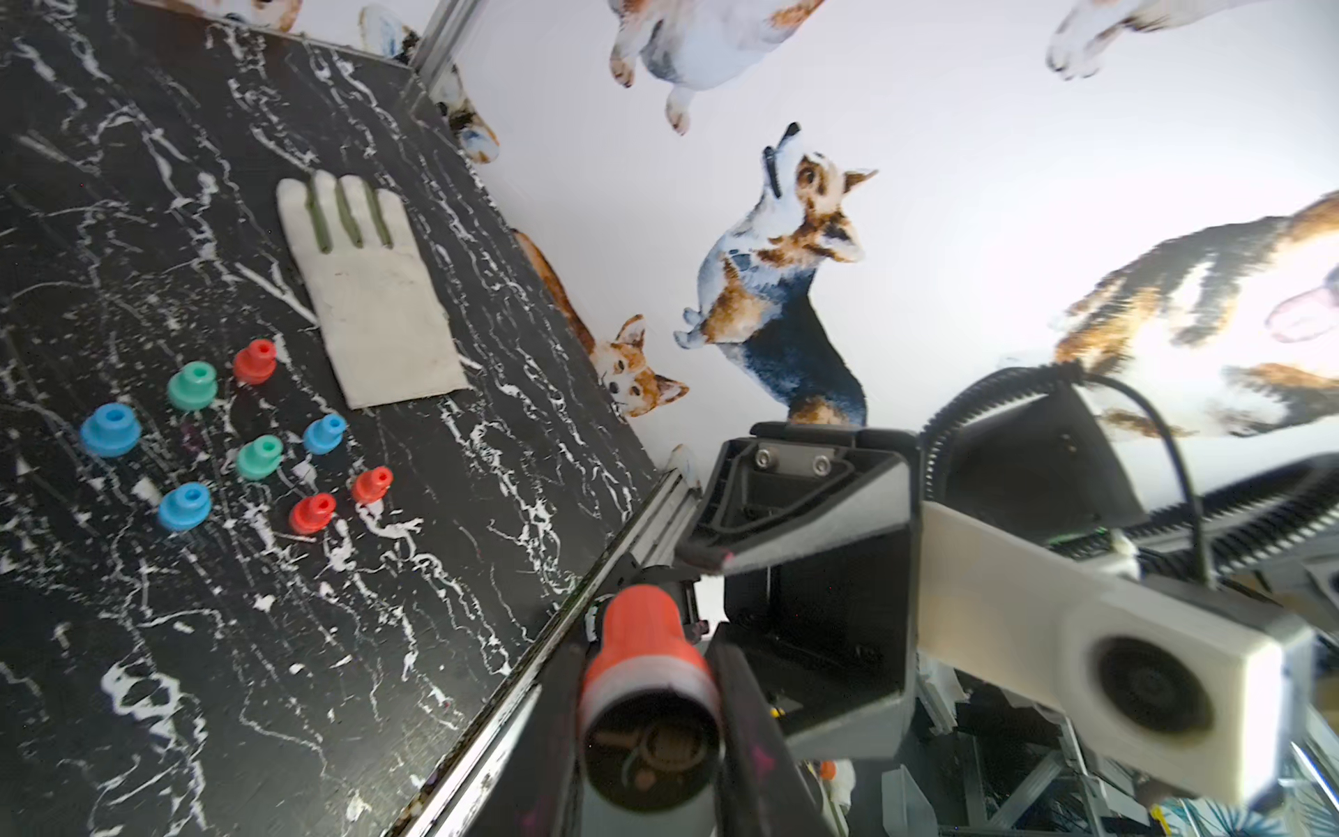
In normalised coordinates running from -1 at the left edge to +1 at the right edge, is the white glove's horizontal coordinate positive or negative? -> Negative
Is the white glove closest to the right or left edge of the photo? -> Left
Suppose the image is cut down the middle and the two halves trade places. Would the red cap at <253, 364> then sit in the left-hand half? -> No
